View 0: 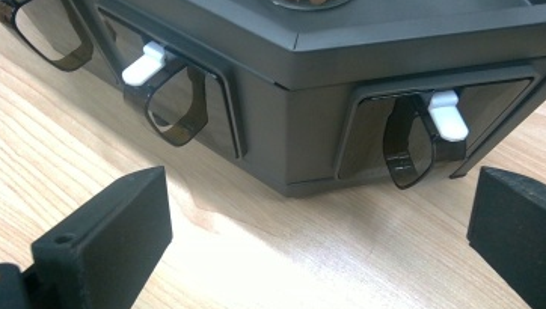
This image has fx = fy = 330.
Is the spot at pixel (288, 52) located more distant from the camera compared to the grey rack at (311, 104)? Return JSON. {"result": false}
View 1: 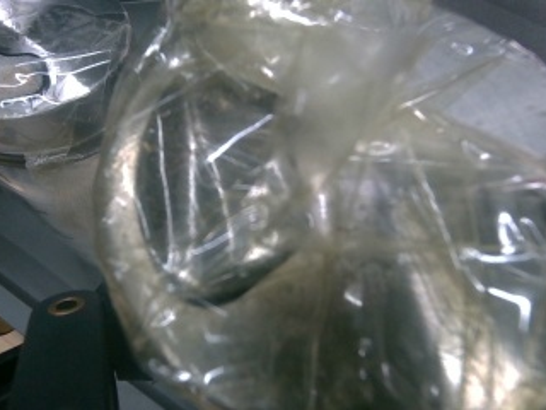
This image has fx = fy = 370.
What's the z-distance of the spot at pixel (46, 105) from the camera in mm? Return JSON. {"result_mm": 103}
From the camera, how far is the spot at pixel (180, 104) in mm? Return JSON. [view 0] {"result_mm": 178}
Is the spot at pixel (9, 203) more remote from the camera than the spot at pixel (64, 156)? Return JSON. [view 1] {"result": true}
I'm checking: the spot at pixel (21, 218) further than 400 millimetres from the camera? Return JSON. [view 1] {"result": false}
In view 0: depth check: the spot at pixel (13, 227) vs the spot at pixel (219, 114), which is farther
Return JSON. {"result": "spot at pixel (13, 227)"}
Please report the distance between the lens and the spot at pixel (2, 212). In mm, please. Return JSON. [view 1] {"result_mm": 192}
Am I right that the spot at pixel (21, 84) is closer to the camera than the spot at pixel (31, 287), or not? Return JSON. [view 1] {"result": true}
